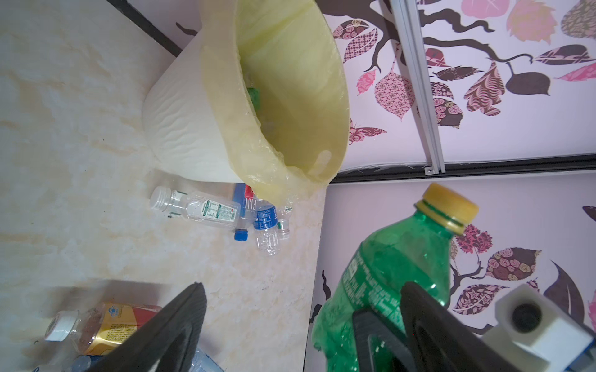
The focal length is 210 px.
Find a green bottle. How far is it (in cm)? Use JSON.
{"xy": [404, 252], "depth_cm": 13.6}
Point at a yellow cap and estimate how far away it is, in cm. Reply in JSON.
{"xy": [444, 199], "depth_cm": 12.9}
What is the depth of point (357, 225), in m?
0.839
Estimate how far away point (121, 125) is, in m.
0.353
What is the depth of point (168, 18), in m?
0.405
